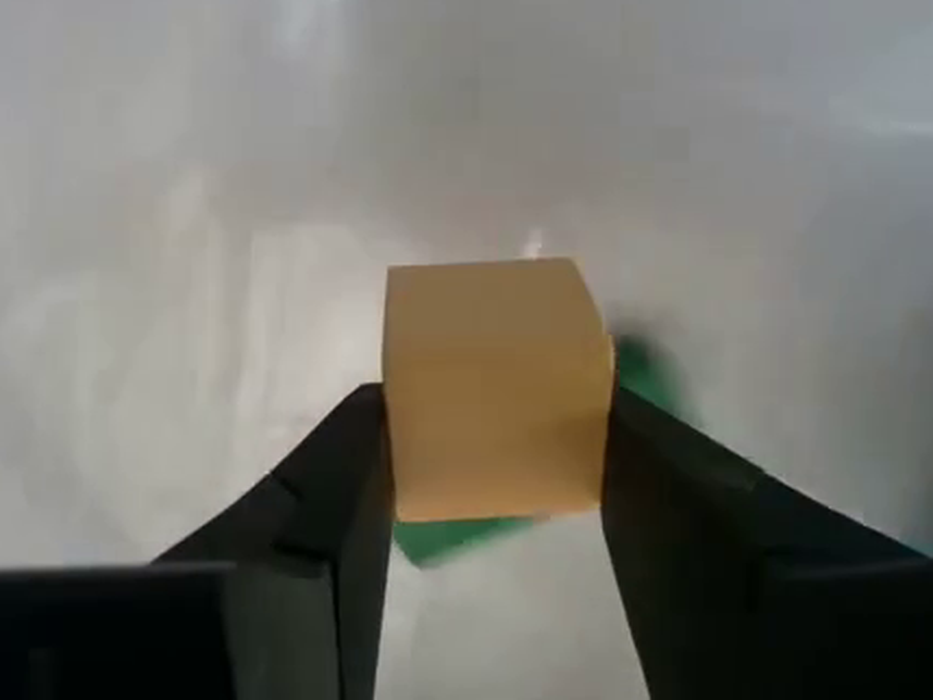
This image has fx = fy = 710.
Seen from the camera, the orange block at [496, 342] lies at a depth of 4 in.
